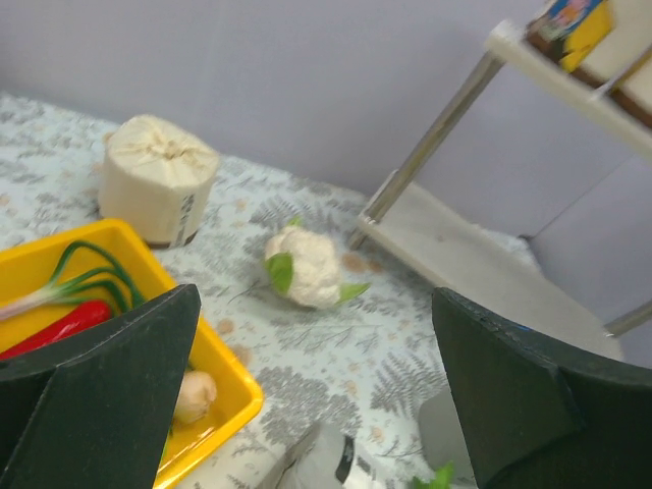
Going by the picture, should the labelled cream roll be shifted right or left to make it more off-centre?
left
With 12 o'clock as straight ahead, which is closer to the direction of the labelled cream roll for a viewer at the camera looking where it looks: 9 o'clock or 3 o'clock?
9 o'clock
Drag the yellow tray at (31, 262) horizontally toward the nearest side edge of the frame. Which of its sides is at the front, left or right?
left
